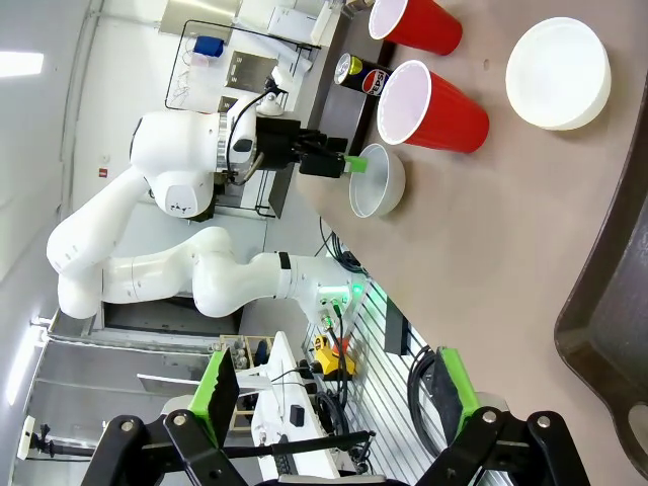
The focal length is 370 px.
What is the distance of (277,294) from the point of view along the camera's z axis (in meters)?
0.892

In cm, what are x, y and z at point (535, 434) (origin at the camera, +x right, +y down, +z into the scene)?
(5.8, 5.1, 8.0)

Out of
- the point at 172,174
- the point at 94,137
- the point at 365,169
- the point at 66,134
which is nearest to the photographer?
the point at 172,174

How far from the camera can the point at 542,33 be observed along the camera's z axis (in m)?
0.257

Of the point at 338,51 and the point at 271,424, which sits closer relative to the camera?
the point at 338,51

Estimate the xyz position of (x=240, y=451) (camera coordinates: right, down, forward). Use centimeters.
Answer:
(-14.1, 33.5, 54.1)

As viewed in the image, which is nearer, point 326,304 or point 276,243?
point 326,304

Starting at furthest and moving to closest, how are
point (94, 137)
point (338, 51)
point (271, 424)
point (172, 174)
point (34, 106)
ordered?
1. point (94, 137)
2. point (34, 106)
3. point (271, 424)
4. point (338, 51)
5. point (172, 174)

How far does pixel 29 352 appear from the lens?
2.804m

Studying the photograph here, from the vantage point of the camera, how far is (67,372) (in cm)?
295.4

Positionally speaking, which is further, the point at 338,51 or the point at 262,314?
the point at 262,314

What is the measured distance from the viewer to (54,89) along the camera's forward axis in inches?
101.21

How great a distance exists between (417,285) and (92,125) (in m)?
4.068

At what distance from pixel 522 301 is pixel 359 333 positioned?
0.592 metres

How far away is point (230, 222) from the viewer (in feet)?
13.046

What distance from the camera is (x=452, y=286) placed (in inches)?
16.75

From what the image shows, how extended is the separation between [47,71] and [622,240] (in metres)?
3.831

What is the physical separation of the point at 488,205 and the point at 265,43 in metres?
3.714

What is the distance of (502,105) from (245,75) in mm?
3626

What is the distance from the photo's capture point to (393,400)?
0.724 meters

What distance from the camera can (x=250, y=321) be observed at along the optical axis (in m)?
4.256

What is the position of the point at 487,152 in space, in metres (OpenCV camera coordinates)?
(0.189, -0.114, 0.389)

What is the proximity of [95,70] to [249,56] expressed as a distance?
1685mm
